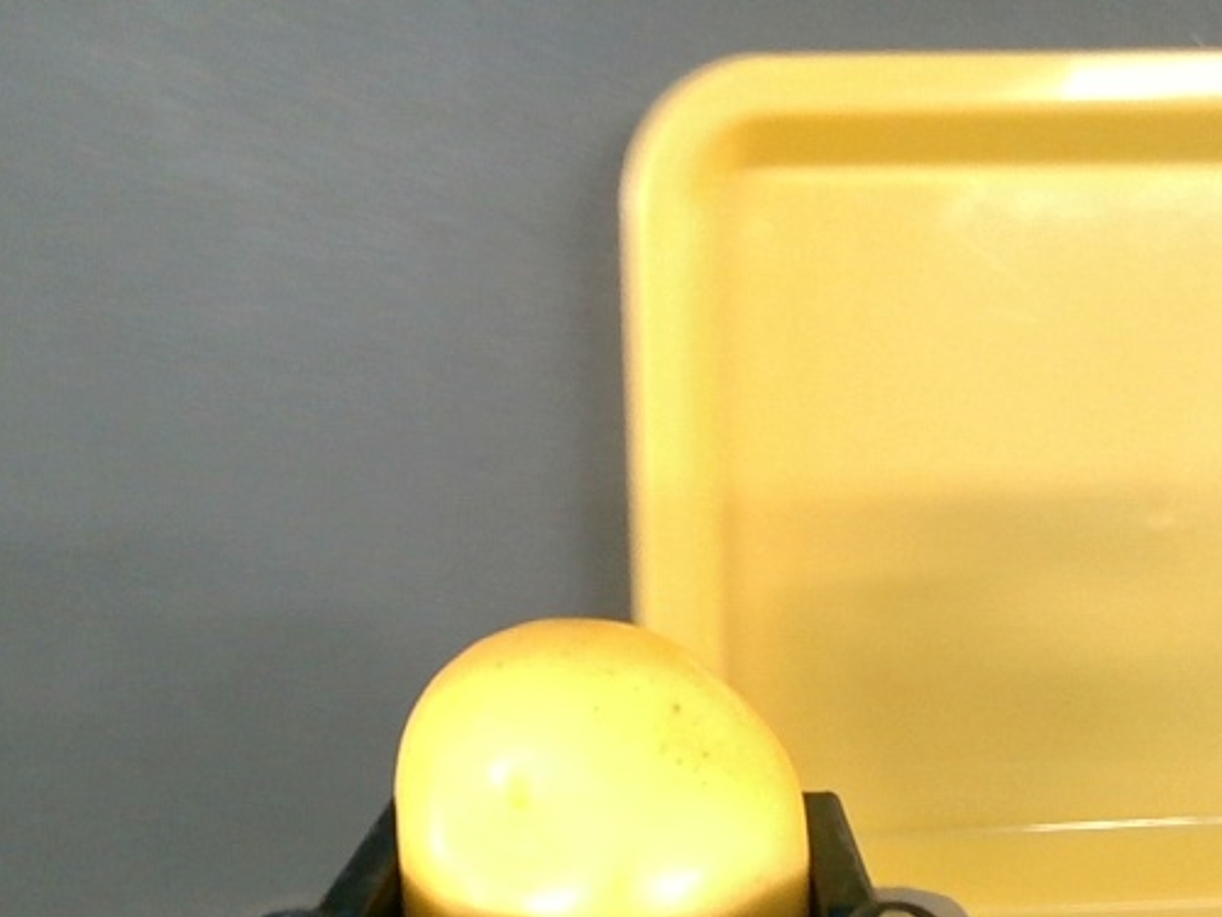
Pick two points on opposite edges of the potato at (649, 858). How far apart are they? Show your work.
Actual span ≈ 6.0 cm
Opposite edges: (399, 858), (810, 858)
Apparent span = 810 - 399 = 411 px
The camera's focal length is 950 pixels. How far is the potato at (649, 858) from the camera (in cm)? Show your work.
Distance from the camera = focal length * actual span / apparent span = 950 * 6.0 / 411 = 13.9 cm
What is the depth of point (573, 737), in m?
0.14
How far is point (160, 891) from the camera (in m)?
0.32
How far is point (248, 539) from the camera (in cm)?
29.7
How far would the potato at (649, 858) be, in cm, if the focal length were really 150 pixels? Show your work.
Distance from the camera = focal length * actual span / apparent span = 150 * 6.0 / 411 = 2.2 cm
